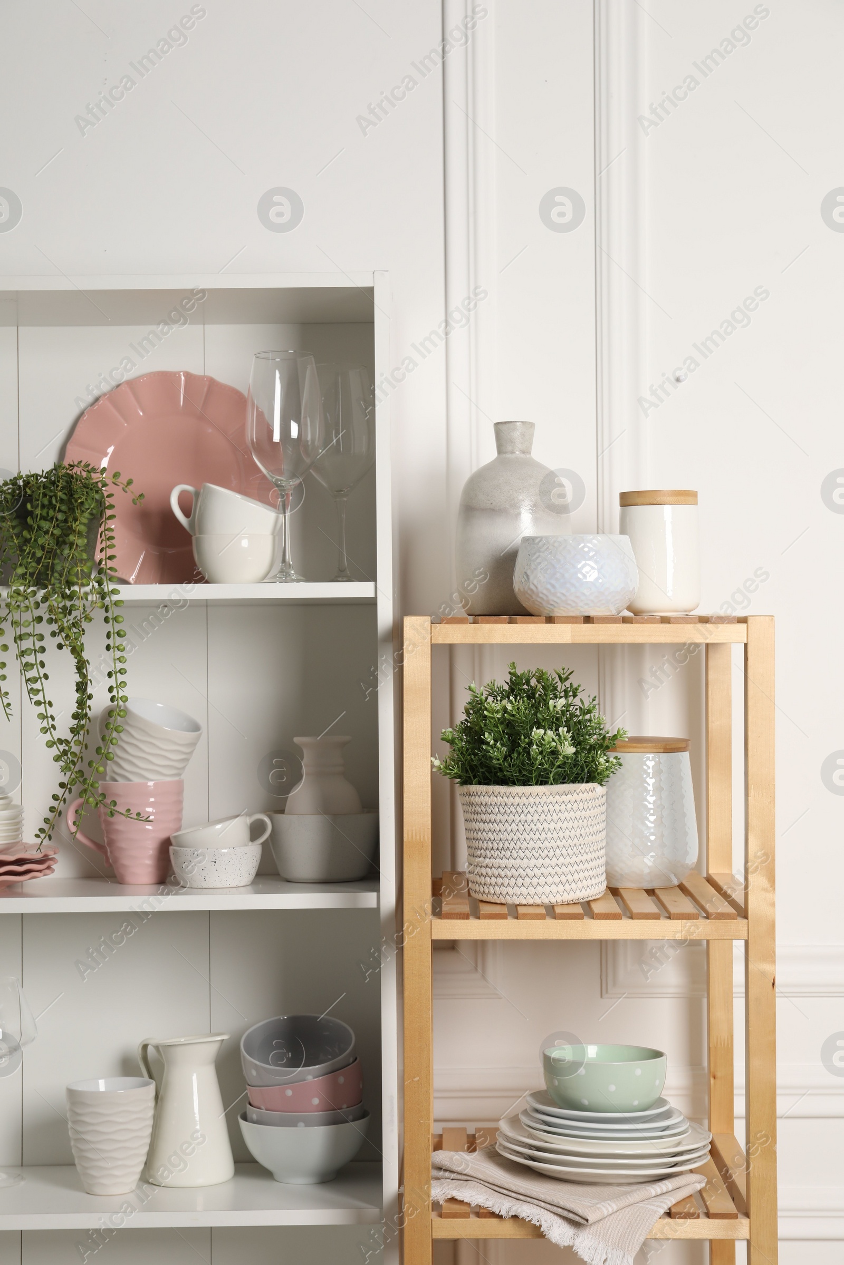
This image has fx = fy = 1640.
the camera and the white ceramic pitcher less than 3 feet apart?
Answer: No
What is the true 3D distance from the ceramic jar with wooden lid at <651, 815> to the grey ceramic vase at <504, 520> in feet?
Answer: 1.1 feet
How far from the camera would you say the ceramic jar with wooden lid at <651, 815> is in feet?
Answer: 5.4 feet
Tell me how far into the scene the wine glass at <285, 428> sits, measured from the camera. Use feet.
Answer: 5.5 feet
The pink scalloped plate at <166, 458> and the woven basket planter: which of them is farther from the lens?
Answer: The pink scalloped plate
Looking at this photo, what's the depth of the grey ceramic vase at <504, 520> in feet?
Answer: 5.4 feet
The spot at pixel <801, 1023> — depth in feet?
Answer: 6.0 feet
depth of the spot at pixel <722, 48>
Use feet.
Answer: 6.1 feet
